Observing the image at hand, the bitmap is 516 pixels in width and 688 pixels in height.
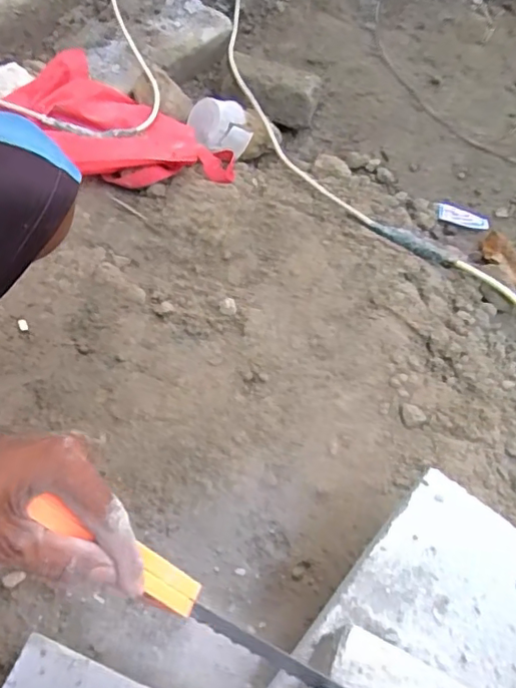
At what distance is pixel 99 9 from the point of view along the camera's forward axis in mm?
1104

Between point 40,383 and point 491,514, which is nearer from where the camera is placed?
point 491,514

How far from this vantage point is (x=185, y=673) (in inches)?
23.23

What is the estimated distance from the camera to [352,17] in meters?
1.249

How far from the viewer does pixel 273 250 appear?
3.080 ft

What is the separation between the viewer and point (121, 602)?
617mm

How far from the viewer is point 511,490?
77.4cm

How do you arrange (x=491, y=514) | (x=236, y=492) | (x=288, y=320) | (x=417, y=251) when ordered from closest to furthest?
(x=491, y=514) → (x=236, y=492) → (x=288, y=320) → (x=417, y=251)

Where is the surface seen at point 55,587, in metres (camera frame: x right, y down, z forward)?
(-0.218, 0.259, 0.610)

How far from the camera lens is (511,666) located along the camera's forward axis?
1.595ft

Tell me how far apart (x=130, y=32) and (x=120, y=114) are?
0.883 ft

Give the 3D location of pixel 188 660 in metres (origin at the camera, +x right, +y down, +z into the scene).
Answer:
(-0.073, 0.323, 0.595)

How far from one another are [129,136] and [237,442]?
54.7 centimetres

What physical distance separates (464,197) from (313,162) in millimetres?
283

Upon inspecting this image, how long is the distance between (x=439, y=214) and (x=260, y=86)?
406mm

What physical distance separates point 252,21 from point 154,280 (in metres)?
0.742

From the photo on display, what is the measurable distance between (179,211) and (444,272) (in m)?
0.434

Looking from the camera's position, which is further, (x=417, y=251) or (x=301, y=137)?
(x=301, y=137)

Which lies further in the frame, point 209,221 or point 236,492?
point 209,221

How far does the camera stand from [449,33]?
1.253m

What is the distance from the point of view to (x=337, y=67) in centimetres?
117.7

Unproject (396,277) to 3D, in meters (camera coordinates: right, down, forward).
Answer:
(0.210, -0.104, 0.913)

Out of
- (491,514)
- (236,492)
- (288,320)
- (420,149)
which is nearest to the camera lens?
(491,514)
